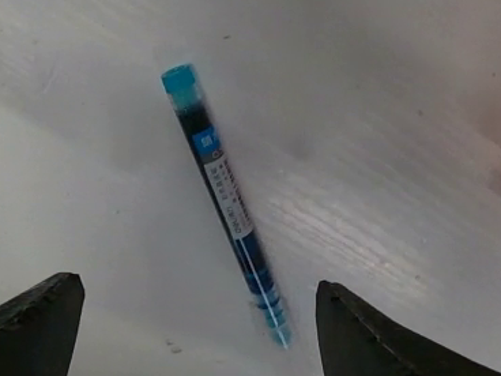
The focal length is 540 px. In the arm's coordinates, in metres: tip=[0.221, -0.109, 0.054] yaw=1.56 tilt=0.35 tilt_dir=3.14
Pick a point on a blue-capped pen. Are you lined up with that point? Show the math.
Blue-capped pen: pixel (226, 206)
Spot straight below the gripper: (200, 211)
Offset right in the image ≈ 0.009 m
Offset up in the image ≈ 0.005 m
Image right, in the arm's axes = (cos(yaw), sin(yaw)) = (cos(1.56), sin(1.56)) = (0.011, 1.000)
Image up, in the arm's axes = (-sin(yaw), cos(yaw)) = (-1.000, 0.011)
Move = offset right · image right + offset up · image up = 0.009 · (0.011, 1.000) + 0.005 · (-1.000, 0.011) = (-0.005, 0.009) m
Target = tip + move = (0.221, -0.109) + (-0.005, 0.009) = (0.216, -0.100) m
Distance to move = √((-0.005)² + 0.009²) = 0.010 m
Lined up (within 0.02 m)? 0.010 < 0.02, so yes
